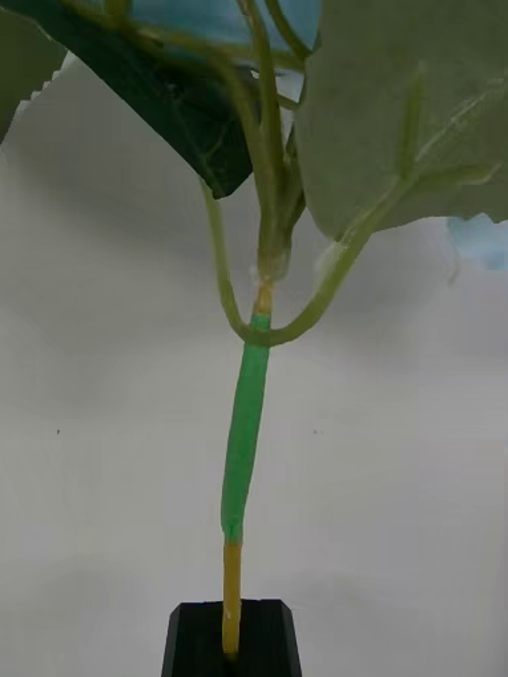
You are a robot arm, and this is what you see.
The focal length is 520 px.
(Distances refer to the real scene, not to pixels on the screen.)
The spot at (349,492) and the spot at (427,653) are 2.4 inches apart.
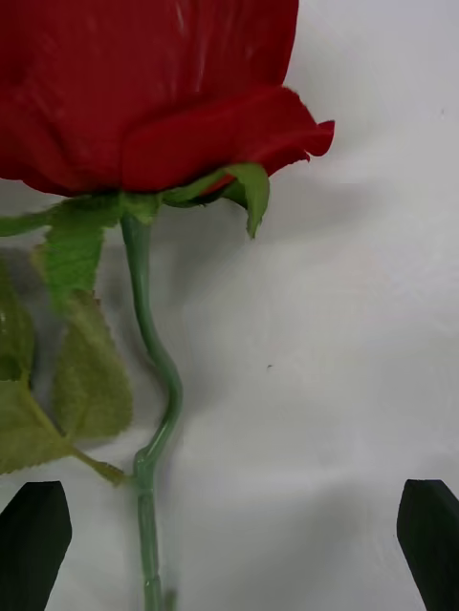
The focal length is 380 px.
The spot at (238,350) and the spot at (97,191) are 2.5 inches apart.
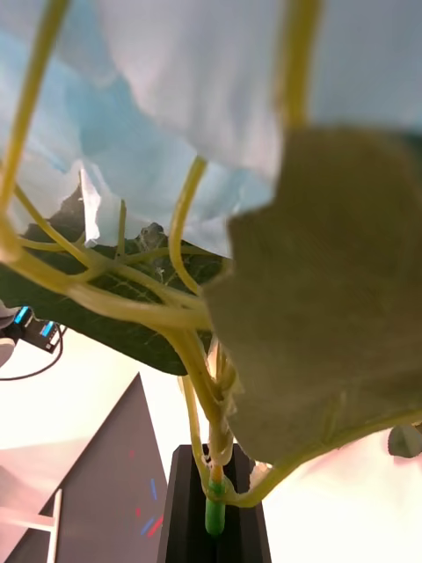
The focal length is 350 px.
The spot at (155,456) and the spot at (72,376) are 33.9 inches apart.
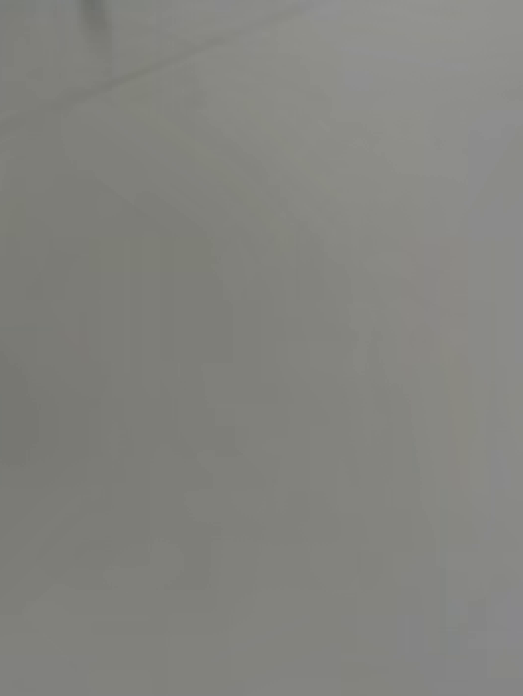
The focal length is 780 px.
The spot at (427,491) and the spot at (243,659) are 3.6 inches apart.
